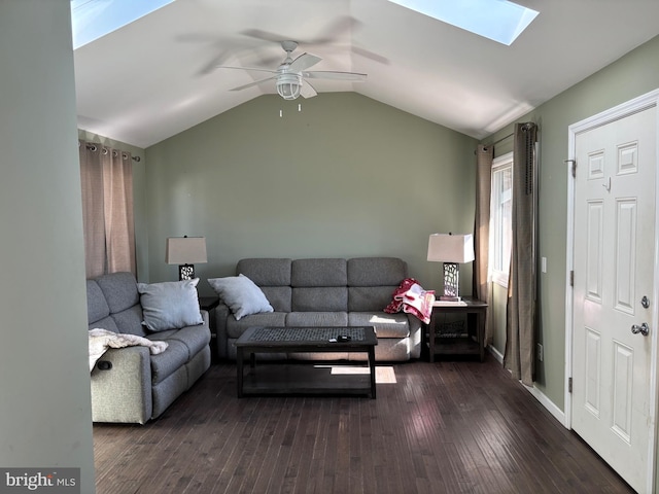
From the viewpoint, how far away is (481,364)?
4.72 metres

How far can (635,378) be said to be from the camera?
250cm

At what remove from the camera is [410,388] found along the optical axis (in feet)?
13.3

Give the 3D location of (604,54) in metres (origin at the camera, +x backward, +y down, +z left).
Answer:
(-2.58, -1.05, -1.49)

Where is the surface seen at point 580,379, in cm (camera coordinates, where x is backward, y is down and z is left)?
(-312, 87, -164)

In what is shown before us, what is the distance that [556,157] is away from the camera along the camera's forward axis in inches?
134

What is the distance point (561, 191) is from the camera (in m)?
3.33

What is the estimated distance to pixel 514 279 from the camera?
380 cm

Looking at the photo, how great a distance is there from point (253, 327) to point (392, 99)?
2.87 metres

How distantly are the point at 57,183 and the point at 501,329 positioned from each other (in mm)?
4426

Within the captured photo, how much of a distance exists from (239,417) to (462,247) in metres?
2.70

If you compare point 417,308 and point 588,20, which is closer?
point 588,20

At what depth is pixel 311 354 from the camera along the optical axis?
4699 millimetres

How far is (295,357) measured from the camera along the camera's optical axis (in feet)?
15.6

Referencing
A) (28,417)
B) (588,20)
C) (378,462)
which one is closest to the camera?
(28,417)

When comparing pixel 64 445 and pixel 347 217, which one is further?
pixel 347 217

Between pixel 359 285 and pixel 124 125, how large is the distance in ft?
9.67

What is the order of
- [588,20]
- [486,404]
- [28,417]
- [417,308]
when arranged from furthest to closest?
[417,308]
[486,404]
[588,20]
[28,417]

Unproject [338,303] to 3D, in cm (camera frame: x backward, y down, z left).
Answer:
(-526, 62, -10)

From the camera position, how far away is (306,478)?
105 inches

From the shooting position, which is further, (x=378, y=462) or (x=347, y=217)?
(x=347, y=217)

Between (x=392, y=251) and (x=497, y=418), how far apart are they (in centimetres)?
254

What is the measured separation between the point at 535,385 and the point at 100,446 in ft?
10.6
